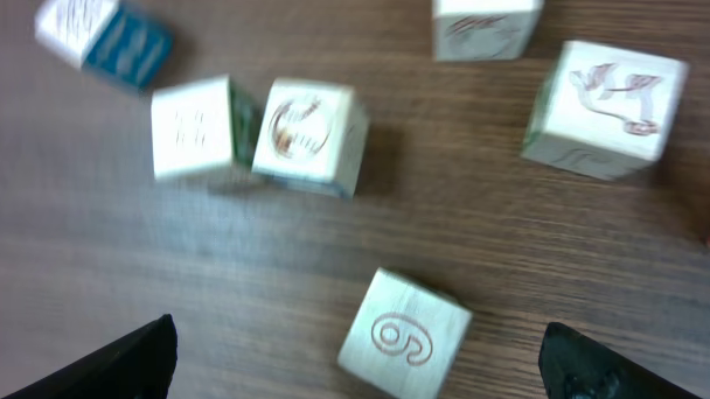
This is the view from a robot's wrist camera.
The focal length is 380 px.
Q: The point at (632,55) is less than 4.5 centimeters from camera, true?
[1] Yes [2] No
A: [2]
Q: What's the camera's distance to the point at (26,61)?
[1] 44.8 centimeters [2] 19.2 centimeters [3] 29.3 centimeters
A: [2]
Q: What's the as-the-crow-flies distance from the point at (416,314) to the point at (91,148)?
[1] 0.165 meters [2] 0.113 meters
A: [1]
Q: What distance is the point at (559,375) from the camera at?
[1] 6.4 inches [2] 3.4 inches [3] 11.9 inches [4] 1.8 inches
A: [2]
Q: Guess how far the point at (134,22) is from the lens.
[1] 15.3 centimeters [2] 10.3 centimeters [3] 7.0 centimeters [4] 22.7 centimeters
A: [1]
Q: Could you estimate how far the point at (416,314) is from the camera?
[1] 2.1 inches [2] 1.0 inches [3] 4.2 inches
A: [3]
